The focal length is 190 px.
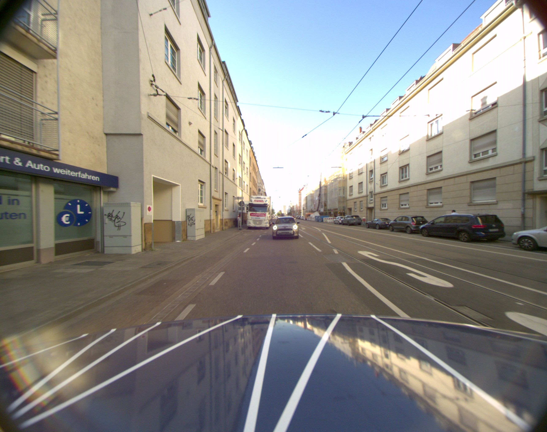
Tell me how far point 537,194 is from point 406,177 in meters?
12.1

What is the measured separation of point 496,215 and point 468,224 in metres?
4.34

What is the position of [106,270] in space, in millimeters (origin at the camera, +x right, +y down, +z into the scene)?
(-4769, 1491, 5445)

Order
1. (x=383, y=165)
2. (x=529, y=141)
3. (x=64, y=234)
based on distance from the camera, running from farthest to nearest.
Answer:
(x=383, y=165), (x=529, y=141), (x=64, y=234)

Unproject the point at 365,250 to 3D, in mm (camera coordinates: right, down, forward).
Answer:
(4043, 1437, 8566)

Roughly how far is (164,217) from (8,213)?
6.01 m

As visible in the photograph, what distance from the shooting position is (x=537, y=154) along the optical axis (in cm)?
1098

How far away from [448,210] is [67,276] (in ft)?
77.0

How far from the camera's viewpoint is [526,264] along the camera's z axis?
6.15 m

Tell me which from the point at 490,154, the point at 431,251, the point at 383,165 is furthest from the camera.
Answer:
the point at 383,165

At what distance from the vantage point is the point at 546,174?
11.3 m

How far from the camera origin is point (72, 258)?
20.5 feet

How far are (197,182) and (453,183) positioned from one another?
2035 cm

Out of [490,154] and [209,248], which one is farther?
[490,154]

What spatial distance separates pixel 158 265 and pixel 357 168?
35852 millimetres

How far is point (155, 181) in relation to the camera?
27.4ft

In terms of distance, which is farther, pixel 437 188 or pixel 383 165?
pixel 383 165

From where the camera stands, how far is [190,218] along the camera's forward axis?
35.6 ft

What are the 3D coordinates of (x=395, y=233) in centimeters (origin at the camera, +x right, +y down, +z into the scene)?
(1045, 133, 1663)

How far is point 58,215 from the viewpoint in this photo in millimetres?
5868

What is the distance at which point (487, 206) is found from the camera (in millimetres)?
13497

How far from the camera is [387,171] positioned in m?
25.6

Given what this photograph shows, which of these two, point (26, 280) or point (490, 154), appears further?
point (490, 154)
